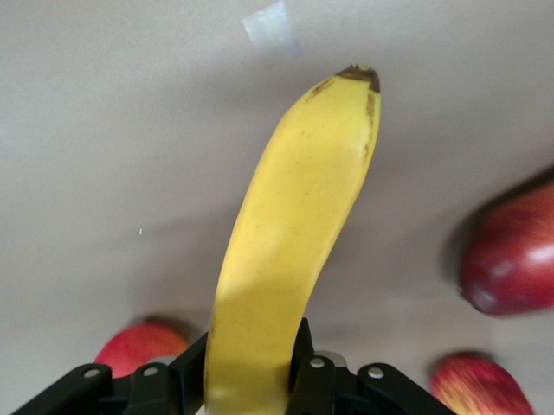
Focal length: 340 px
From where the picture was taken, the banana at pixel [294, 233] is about 107 millimeters away.
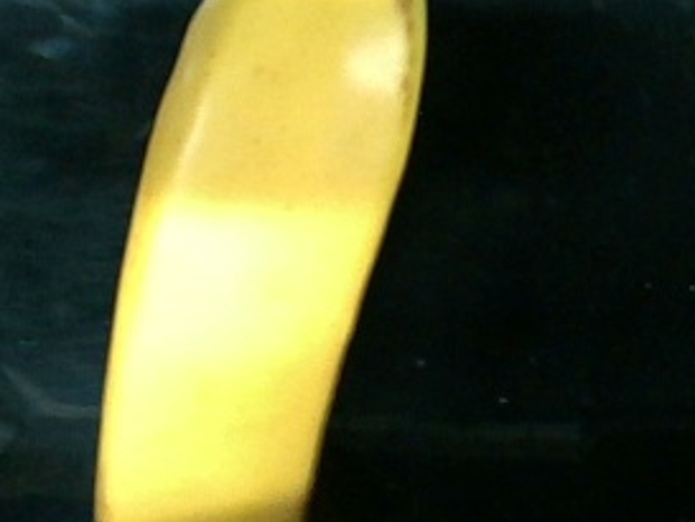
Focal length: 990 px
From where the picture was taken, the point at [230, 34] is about 137 millimeters away.
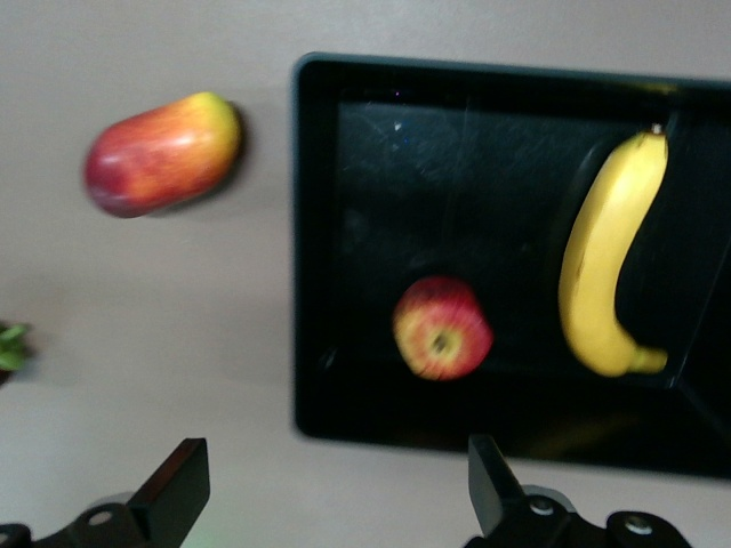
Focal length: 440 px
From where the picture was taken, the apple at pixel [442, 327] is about 307 millimeters away.
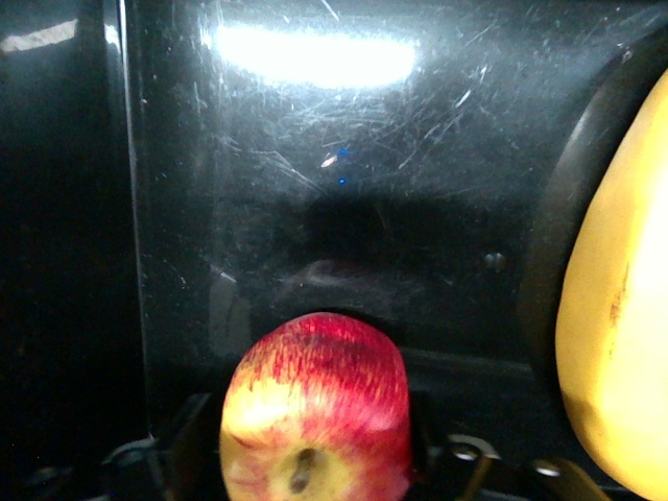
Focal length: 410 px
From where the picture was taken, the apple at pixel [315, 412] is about 113 millimeters away.
